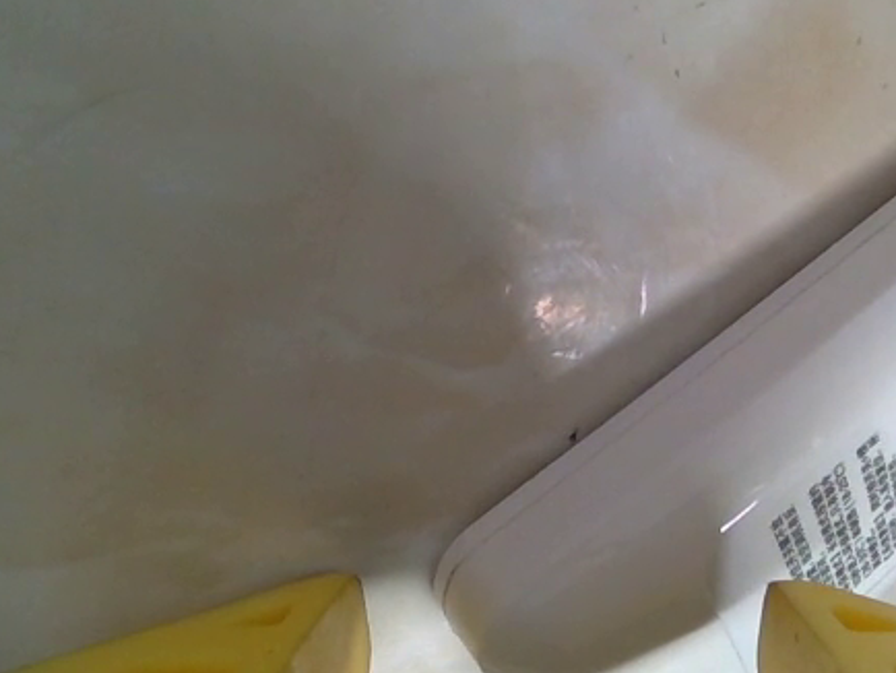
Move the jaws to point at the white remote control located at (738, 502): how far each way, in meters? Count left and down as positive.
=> (-0.020, -0.012)
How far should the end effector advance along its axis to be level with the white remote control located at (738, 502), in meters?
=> 0.006
